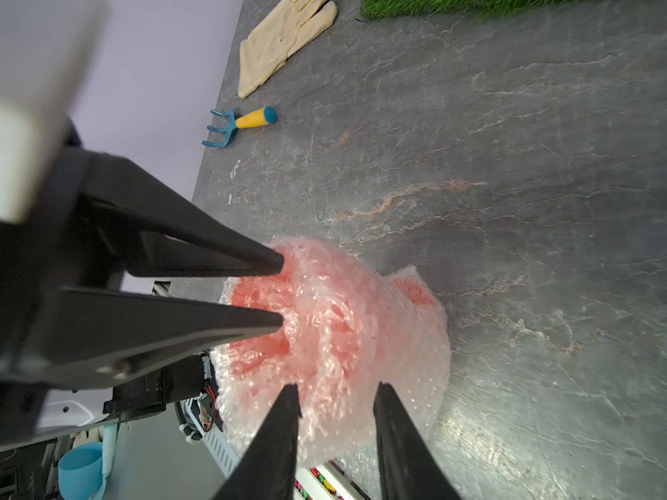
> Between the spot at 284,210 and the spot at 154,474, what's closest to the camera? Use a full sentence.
Comparing how far the spot at 284,210 and the spot at 154,474 are from the camera, the nearer is the spot at 284,210.
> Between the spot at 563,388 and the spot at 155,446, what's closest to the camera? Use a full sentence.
Comparing how far the spot at 563,388 and the spot at 155,446 are from the camera, the nearer is the spot at 563,388.
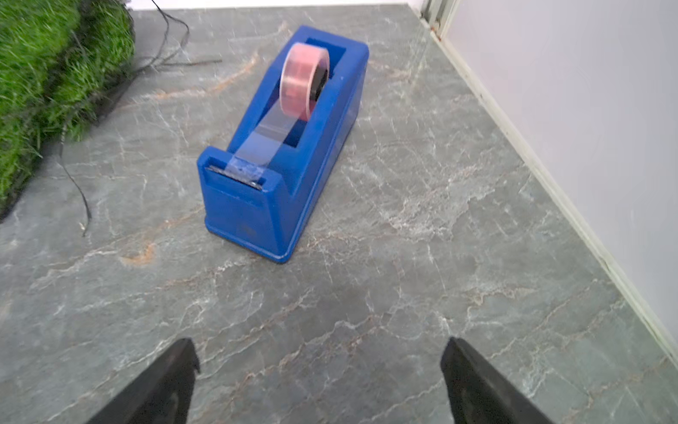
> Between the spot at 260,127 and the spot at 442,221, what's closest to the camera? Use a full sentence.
Comparing how far the spot at 260,127 and the spot at 442,221 are from the camera, the nearer is the spot at 260,127.
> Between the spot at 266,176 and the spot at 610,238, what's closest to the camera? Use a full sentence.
Comparing how far the spot at 266,176 and the spot at 610,238 are from the camera, the nearer is the spot at 266,176.
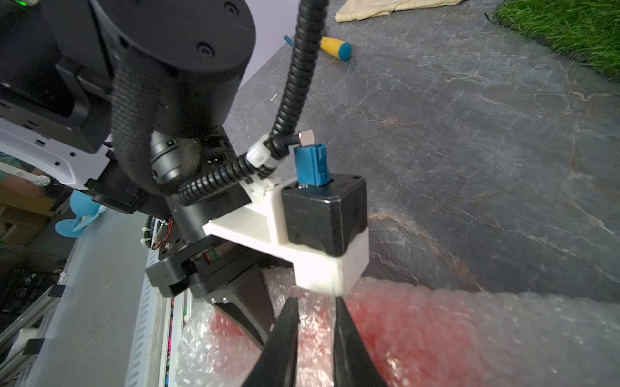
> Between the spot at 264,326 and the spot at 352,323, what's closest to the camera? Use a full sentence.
Comparing how far the spot at 264,326 and the spot at 352,323 are from the camera, the nearer is the spot at 352,323.
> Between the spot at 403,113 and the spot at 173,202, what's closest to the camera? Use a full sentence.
Comparing how far the spot at 403,113 and the spot at 173,202 are from the camera, the nearer is the spot at 173,202.
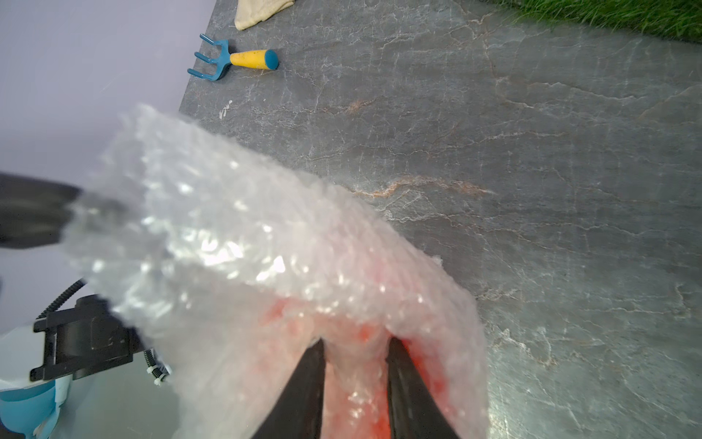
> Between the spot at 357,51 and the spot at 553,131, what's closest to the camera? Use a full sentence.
Comparing how far the spot at 357,51 and the spot at 553,131 are from the camera, the nearer is the spot at 553,131.
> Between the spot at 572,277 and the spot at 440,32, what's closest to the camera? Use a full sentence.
Comparing how far the spot at 572,277 and the spot at 440,32 are from the camera, the nearer is the spot at 572,277.
